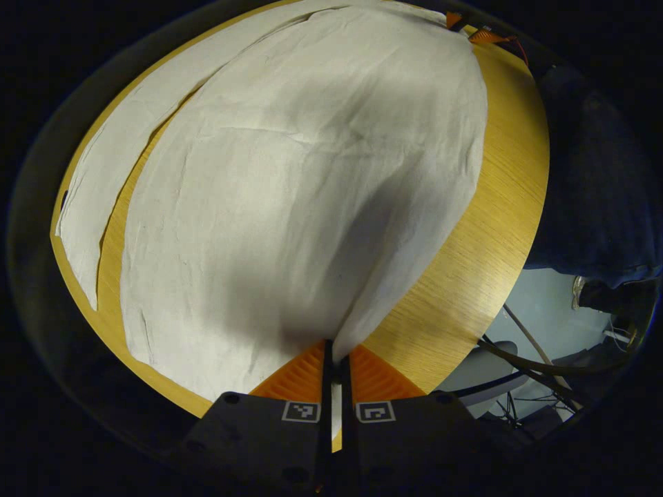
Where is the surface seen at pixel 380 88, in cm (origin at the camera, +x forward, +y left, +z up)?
(11.6, -3.5, 13.1)

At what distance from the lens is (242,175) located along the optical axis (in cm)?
12.8

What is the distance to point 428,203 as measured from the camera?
12.0 centimetres

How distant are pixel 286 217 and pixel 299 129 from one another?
0.220 feet

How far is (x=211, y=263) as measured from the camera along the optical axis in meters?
0.135

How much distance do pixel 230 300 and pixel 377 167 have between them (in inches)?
5.37

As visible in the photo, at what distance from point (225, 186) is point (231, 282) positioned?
2.88 inches

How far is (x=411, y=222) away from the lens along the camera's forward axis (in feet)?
0.397

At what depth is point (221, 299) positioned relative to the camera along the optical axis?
0.448 ft

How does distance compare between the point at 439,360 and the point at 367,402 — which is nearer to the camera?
the point at 367,402

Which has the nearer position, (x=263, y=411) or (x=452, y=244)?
(x=263, y=411)

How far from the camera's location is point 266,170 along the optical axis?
0.127 metres

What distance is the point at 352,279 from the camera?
12.9cm

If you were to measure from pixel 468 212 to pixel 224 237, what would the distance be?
0.158 meters

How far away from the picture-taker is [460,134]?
0.373 feet

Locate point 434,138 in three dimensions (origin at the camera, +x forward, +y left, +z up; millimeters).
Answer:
(116, -67, 82)

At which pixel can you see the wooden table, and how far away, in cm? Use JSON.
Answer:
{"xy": [502, 207], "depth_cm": 11.7}

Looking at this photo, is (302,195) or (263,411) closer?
(263,411)

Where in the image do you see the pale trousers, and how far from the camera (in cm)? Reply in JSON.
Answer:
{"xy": [302, 186], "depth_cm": 12.6}
